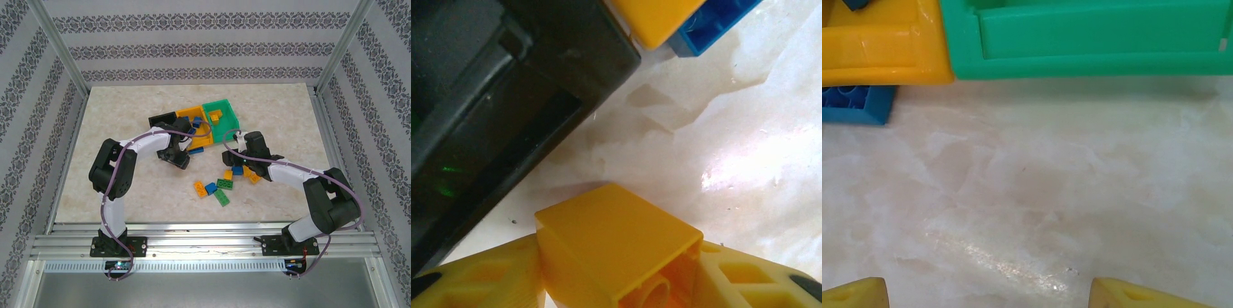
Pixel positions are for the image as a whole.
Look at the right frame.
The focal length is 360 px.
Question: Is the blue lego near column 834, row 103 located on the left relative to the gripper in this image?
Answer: Yes

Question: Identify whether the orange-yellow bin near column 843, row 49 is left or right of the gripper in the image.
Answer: Left

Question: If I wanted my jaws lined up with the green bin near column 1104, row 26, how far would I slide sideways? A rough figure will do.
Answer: 4 cm right

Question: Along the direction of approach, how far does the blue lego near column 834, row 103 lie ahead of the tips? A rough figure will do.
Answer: 12 cm

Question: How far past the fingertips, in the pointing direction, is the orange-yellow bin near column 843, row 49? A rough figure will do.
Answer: 11 cm

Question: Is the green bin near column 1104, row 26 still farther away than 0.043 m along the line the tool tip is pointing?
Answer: Yes

